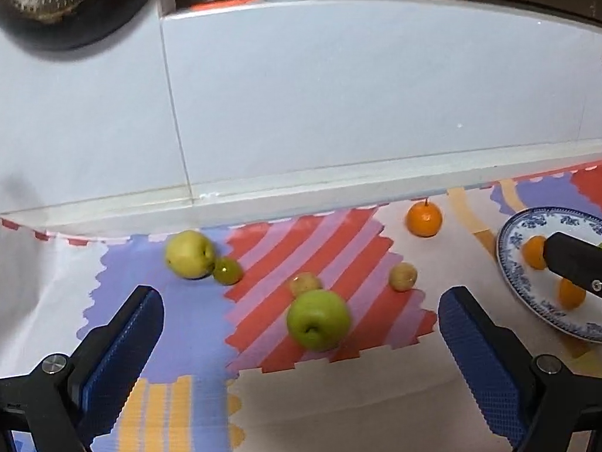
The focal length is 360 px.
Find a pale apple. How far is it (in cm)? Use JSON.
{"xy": [189, 255], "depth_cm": 32.7}
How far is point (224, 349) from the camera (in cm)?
27.3
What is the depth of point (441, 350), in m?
0.256
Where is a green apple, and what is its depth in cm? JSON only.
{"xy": [318, 317], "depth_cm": 25.1}
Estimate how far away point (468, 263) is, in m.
0.342
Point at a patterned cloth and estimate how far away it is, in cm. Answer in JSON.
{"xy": [305, 437], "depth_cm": 20.3}
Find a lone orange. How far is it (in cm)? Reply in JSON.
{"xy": [424, 218], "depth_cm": 37.3}
